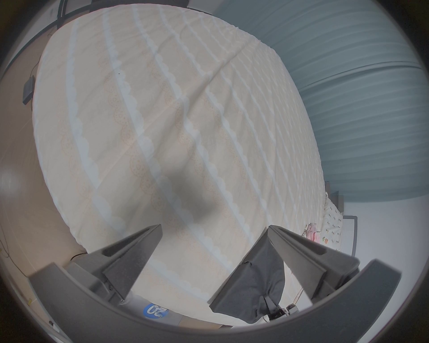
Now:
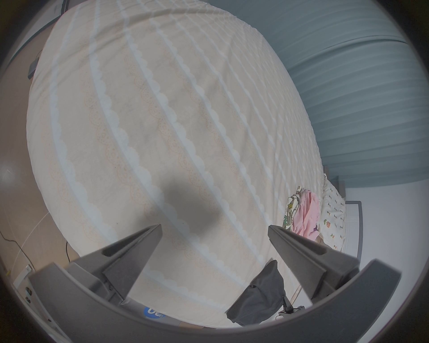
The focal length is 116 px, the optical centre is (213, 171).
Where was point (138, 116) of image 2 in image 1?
[236, 249]
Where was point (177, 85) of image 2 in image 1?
[253, 209]
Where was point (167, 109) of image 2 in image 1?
[249, 233]
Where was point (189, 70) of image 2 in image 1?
[257, 185]
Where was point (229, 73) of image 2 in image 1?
[277, 163]
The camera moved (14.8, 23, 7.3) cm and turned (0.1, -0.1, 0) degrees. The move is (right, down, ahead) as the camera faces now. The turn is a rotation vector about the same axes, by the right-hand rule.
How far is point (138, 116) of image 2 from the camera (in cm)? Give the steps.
In image 1: (236, 249)
Lens distortion: too large to triangulate
Estimated depth: about 13.0 cm
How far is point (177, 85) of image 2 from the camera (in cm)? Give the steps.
In image 1: (253, 209)
Lens distortion: too large to triangulate
Estimated depth: about 16.5 cm
